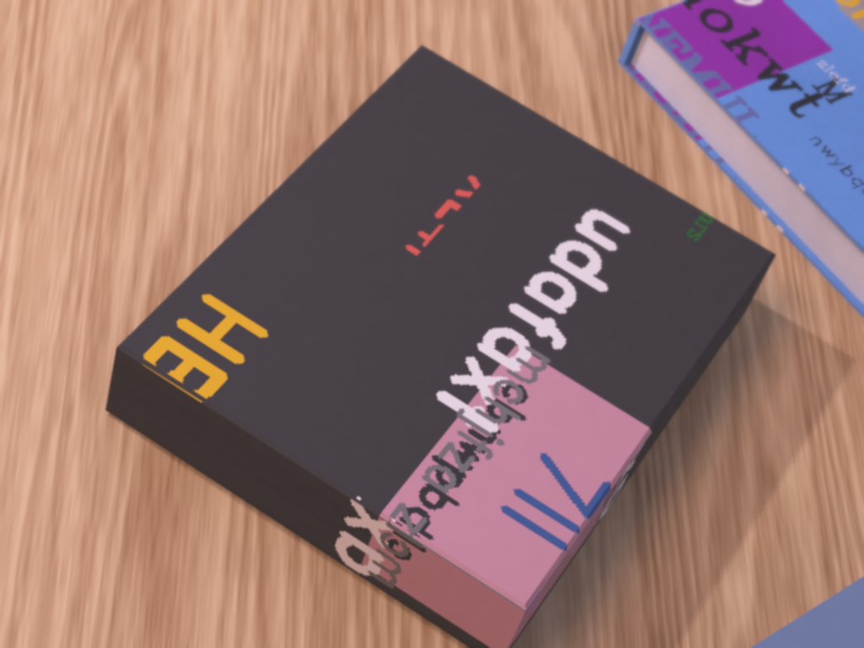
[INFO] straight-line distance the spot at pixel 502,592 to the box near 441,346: 5.7 cm.
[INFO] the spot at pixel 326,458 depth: 38.8 cm.
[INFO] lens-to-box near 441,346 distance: 41.1 cm.
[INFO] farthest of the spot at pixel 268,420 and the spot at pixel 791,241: The spot at pixel 791,241.
